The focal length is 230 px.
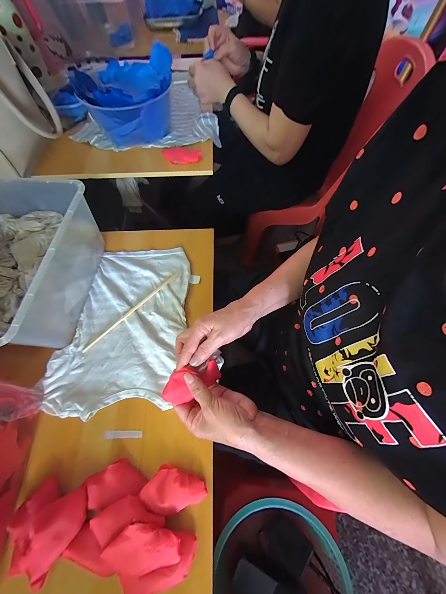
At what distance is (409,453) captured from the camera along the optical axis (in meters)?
0.186

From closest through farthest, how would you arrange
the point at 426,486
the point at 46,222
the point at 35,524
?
1. the point at 426,486
2. the point at 35,524
3. the point at 46,222

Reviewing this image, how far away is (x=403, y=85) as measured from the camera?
0.588 metres

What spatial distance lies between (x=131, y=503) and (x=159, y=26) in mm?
1629

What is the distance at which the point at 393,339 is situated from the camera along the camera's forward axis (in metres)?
0.188

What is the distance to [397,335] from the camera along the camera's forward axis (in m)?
0.186

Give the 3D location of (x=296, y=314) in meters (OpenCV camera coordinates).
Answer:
(0.124, 0.030, 0.387)

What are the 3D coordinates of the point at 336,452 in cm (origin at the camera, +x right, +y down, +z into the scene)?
(14.0, 19.2, 28.0)

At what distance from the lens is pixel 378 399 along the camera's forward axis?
0.656 ft

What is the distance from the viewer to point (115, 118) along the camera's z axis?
516mm

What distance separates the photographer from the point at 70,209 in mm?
375

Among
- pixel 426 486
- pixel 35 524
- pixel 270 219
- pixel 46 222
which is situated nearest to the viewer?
pixel 426 486

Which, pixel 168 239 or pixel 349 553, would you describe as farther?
pixel 349 553

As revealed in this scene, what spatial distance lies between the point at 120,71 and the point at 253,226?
55.1 cm

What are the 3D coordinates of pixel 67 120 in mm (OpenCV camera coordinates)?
(-449, -509, 656)

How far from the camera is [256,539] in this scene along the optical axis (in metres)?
0.456

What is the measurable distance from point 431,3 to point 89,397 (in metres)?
2.791

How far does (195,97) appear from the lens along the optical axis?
2.263ft

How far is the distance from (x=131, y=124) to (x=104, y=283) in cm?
38.5

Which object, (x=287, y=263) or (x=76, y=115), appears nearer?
(x=287, y=263)

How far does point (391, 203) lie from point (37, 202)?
0.603 meters

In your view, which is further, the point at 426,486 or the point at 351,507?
the point at 351,507

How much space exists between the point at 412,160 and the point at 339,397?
0.776 feet
